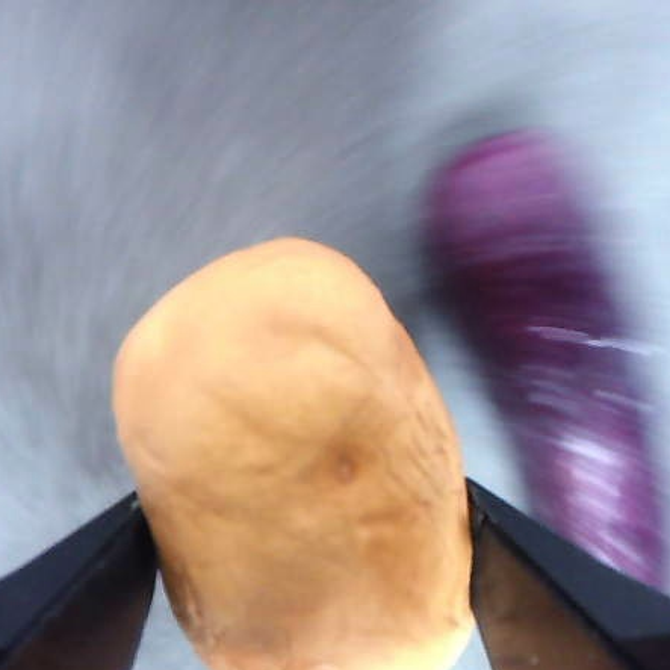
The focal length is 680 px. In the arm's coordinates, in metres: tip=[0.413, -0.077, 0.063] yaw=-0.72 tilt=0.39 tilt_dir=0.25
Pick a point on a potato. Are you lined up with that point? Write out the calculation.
Potato: pixel (298, 484)
Where the gripper would land: (309, 502)
Gap right in the picture ≈ -0.008 m
Gap up in the picture ≈ 0.010 m
Picture right, in the arm's axes = (cos(yaw), sin(yaw)) = (cos(-0.72), sin(-0.72)) = (0.752, -0.659)
Picture up, in the arm's axes = (-sin(yaw), cos(yaw)) = (0.659, 0.752)
Move = gap right * picture right + gap up * picture up = -0.008 * (0.752, -0.659) + 0.010 * (0.659, 0.752) = (0.001, 0.013) m
Target = tip + move = (0.413, -0.077) + (0.001, 0.013) = (0.414, -0.064) m
Distance to move = sqrt(0.001^2 + 0.013^2) = 0.013 m
Lined up (within 0.02 m)? 0.013 < 0.02, so yes
